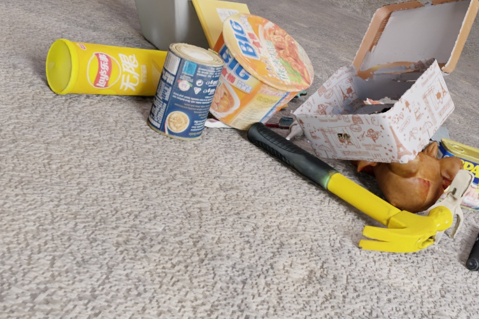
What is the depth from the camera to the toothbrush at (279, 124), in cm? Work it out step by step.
Edges: (205, 122), (292, 122)
True size across the line of sight ~ 13.3 cm
Size in the image = 292 - 205 = 87 px
Focal length ~ 580 px
Depth = focal length * true size / size in the image = 580 * 13.3 / 87 = 88.7 cm
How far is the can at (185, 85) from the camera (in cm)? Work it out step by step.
Edges: (199, 46), (172, 138)
True size across the line of sight ~ 12.6 cm
Size in the image = sqrt((199 - 172)**2 + (138 - 46)**2) = 96 px
Depth = focal length * true size / size in the image = 580 * 12.6 / 96 = 76.1 cm
